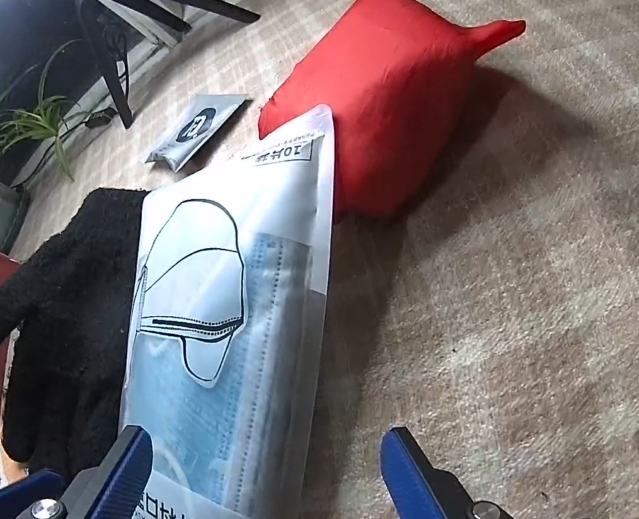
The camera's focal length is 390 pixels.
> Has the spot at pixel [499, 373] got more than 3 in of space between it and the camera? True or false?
True
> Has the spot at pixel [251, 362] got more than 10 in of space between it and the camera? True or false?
False
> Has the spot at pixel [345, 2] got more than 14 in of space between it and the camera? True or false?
False
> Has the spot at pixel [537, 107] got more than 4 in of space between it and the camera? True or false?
True
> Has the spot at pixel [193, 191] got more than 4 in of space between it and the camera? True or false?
True
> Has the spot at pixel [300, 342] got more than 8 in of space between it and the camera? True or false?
False
